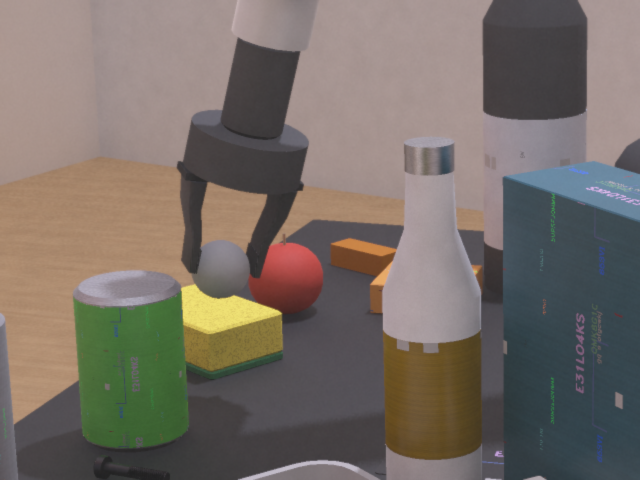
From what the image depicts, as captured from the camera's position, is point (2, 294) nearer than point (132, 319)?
No

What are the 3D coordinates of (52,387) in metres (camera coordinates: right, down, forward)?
(-0.597, 0.329, 3.994)

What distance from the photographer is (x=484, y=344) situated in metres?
1.417

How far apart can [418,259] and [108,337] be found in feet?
0.803

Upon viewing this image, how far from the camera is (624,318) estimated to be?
0.982 metres

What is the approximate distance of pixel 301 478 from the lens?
109.5 centimetres

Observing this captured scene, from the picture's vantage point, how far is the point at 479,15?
205.51 inches

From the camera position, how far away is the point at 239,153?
1.228 meters

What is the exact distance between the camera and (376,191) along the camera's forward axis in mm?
5589

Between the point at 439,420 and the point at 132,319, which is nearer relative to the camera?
the point at 439,420

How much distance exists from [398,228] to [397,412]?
682 millimetres

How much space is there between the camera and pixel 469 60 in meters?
5.276

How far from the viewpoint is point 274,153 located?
123.2cm

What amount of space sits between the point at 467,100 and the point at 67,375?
5.769 feet

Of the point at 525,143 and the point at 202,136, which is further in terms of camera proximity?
the point at 525,143

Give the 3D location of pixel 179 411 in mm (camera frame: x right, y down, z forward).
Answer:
(-97, 118, 1231)

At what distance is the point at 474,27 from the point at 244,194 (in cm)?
94.1
